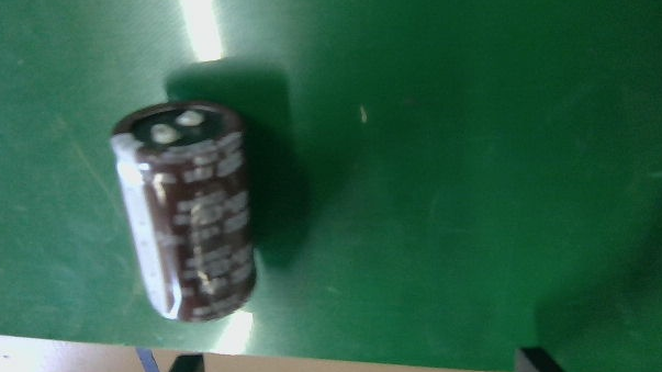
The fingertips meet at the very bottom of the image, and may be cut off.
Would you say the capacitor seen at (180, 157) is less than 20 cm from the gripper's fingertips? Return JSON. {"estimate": true}
